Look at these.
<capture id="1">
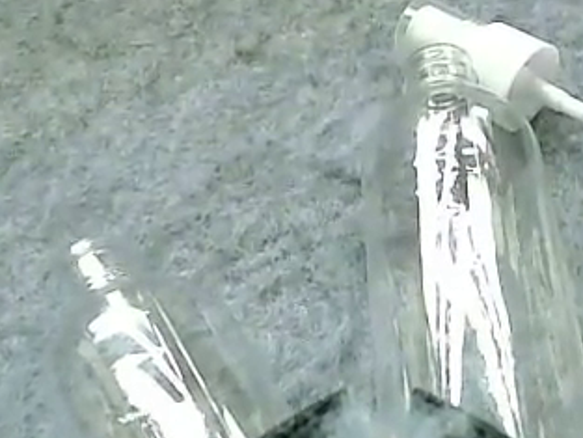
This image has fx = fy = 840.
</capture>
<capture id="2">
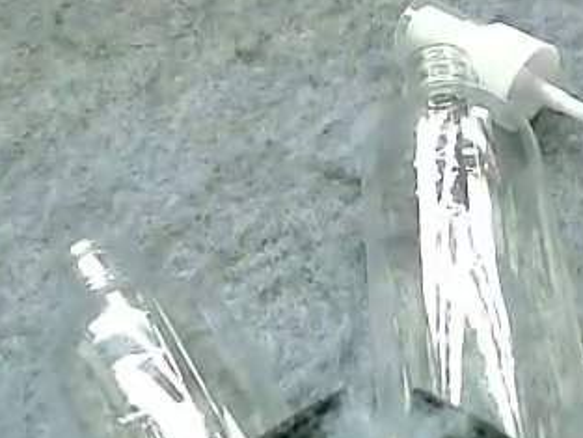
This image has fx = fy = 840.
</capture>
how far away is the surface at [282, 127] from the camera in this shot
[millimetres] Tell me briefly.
I'd estimate 237 millimetres.
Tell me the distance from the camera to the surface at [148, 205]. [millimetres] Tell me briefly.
Its depth is about 232 millimetres.
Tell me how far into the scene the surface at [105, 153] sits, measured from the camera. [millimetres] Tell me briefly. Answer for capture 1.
Close to 246 millimetres.
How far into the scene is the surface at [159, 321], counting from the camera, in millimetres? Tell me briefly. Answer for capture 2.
It's roughly 211 millimetres from the lens.
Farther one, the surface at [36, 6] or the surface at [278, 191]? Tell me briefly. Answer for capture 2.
The surface at [36, 6] sits farther back.
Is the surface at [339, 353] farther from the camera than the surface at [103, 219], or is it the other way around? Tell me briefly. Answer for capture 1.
It's the surface at [103, 219].
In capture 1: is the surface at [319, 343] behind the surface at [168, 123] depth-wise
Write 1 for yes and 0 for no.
0
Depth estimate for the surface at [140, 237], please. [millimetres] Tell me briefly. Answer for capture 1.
About 227 millimetres.
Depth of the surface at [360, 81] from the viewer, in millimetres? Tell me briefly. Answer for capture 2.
The surface at [360, 81] sits about 241 millimetres away.
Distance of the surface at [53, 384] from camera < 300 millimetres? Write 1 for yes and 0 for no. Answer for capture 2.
1
